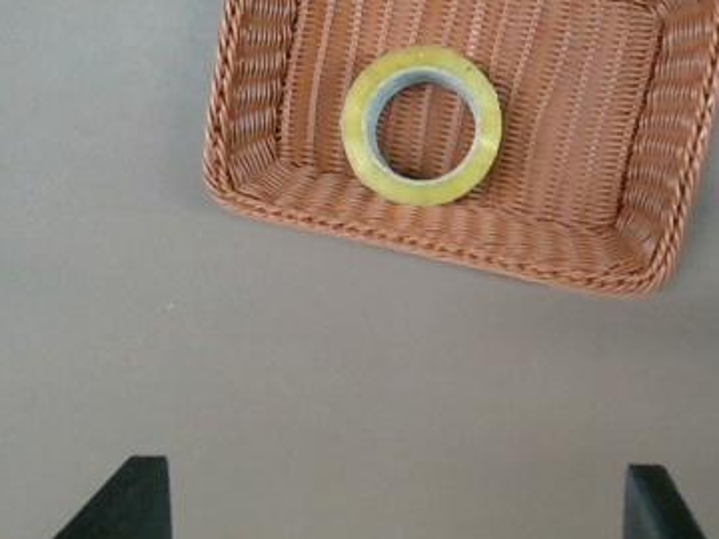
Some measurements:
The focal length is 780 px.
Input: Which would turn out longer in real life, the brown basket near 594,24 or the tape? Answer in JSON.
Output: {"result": "brown basket"}
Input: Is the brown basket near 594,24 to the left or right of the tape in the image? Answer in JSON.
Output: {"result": "right"}
